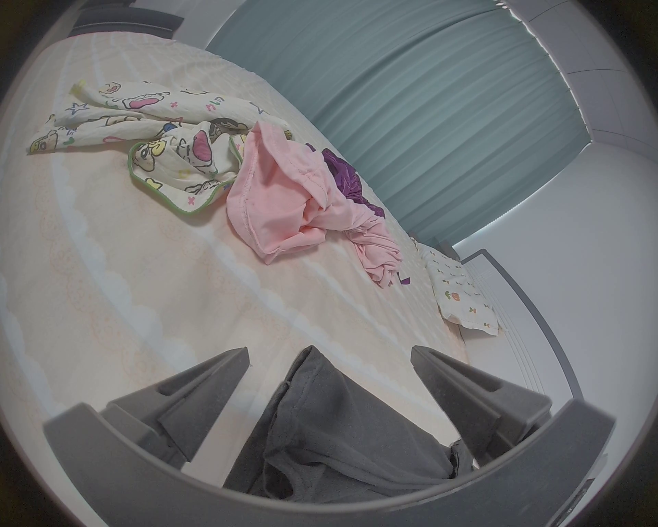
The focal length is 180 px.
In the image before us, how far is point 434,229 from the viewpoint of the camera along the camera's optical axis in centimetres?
147.0

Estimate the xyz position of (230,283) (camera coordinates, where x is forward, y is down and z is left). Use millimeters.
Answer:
(125, 15, 75)

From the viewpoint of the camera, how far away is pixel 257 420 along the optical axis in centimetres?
8.6

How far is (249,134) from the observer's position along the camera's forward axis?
0.512ft

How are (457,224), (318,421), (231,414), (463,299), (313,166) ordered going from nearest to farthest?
(231,414) < (318,421) < (313,166) < (463,299) < (457,224)

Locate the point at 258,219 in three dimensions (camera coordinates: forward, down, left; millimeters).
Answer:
(141, -37, 59)

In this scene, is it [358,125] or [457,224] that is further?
[457,224]

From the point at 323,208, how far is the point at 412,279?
510mm

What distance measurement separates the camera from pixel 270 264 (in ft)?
0.541

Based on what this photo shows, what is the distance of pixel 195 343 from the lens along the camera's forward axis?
0.086 meters

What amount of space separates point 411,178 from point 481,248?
0.800m

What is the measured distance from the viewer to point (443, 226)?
1434mm

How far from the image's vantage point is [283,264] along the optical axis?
17.8cm

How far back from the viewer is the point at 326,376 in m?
0.127

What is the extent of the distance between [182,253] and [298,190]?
0.117 meters

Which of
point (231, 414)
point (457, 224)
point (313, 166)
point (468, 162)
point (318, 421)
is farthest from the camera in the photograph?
point (457, 224)

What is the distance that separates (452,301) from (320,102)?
5.220 ft

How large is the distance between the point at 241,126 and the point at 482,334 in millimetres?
1173

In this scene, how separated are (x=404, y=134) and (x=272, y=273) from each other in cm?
152.3

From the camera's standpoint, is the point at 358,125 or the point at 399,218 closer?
the point at 358,125

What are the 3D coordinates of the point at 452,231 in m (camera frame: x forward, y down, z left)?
(1.434, -0.300, -1.150)

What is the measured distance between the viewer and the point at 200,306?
3.93 inches

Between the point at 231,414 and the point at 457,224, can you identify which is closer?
the point at 231,414
